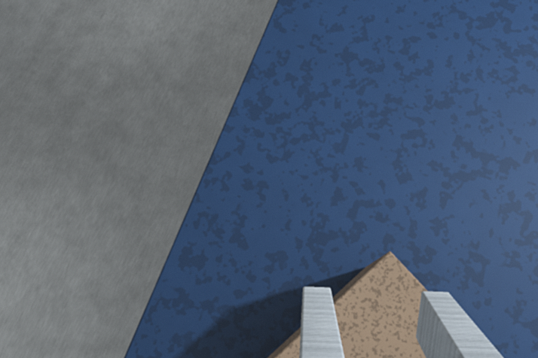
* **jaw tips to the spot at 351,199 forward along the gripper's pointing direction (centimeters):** 27.3
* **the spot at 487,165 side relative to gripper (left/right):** right
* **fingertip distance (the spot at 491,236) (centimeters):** 30.9
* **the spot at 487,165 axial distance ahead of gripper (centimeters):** 28.9
